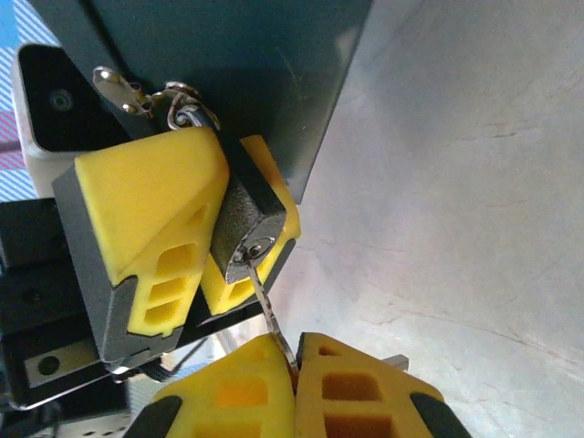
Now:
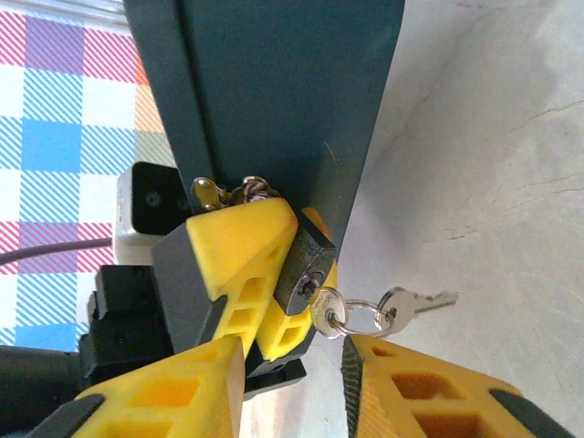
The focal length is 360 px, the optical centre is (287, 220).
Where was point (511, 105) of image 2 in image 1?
out of view
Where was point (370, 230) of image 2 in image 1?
[381, 122]
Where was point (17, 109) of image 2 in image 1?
out of view
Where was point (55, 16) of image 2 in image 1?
out of view
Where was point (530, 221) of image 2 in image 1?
out of view
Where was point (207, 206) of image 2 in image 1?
moved
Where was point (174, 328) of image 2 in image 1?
moved
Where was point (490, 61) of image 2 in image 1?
out of view
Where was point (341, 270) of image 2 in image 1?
[340, 169]
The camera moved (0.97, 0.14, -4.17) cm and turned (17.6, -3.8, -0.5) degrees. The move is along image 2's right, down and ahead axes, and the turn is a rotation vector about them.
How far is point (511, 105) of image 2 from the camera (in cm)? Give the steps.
Match in image 1: out of view, so can't triangulate
Depth: about 15.2 cm
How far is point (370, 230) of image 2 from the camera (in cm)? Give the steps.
Match in image 1: (381, 122)
Lens distortion: small
Without the rotation = (381, 122) rotated by (-17.6, 3.8, 0.5) degrees = (404, 235)
Shift in x = 404 - 370 = 34 px
Pixels from centre = 404 - 287 = 117 px
Depth = (focal length * move right - pixels from centre * move ahead) / shift = (360 * 0.97 - 117 * (-4.17)) / 34 = (349.2 - (-487.89)) / 34 = 837.09 / 34 = 24.6 cm
